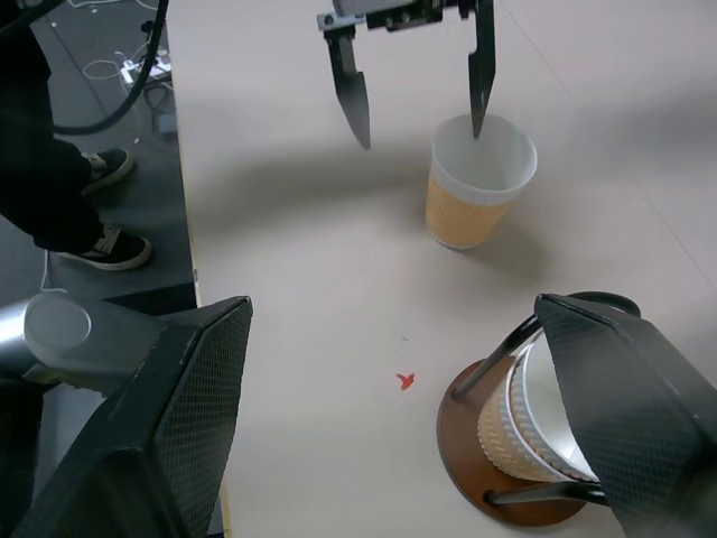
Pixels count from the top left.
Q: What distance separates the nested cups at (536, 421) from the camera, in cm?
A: 18.9cm.
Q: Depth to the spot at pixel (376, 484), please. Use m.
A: 0.279m.
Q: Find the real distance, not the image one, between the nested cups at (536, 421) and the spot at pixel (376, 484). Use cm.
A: 13.1cm.
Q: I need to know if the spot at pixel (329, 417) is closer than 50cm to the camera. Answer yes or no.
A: Yes.
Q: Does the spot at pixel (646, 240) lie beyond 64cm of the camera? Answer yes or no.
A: No.
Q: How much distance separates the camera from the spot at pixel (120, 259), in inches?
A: 44.8in.
